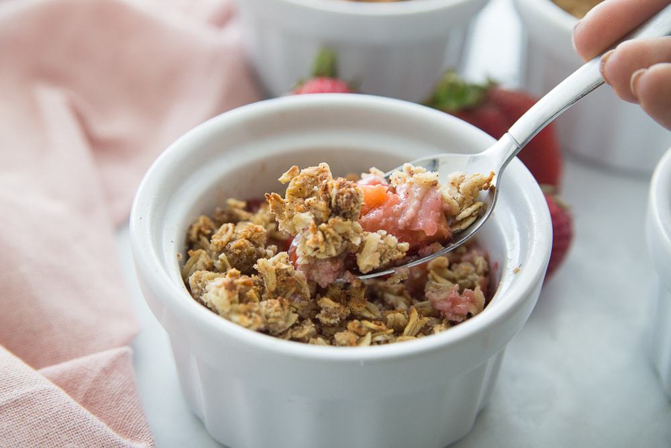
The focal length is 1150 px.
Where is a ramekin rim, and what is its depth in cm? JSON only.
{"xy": [328, 352], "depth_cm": 23.6}
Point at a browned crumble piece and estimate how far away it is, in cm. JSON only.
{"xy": [302, 197], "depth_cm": 26.6}
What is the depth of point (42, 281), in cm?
30.6
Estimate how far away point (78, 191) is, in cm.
34.3
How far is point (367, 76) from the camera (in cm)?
37.2
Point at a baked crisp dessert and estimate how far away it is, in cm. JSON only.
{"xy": [335, 246], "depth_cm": 25.7}
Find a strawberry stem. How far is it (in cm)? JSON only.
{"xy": [457, 94], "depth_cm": 35.1}
